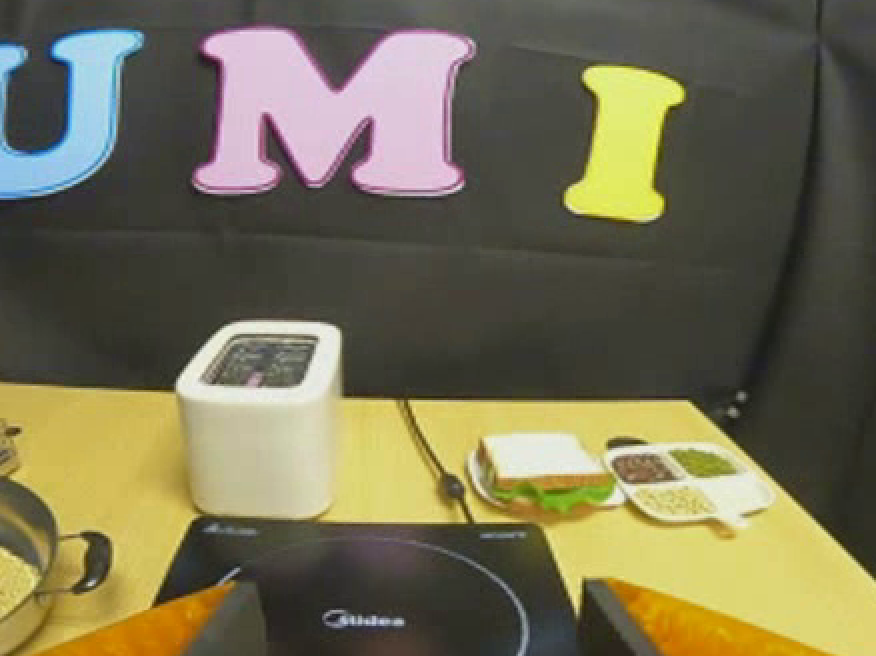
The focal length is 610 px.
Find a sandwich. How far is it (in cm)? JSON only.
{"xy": [537, 465], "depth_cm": 52.6}
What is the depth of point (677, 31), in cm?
66.5
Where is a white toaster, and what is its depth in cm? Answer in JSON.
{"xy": [261, 385], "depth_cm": 46.1}
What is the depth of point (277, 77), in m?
0.677
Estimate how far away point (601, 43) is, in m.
0.676
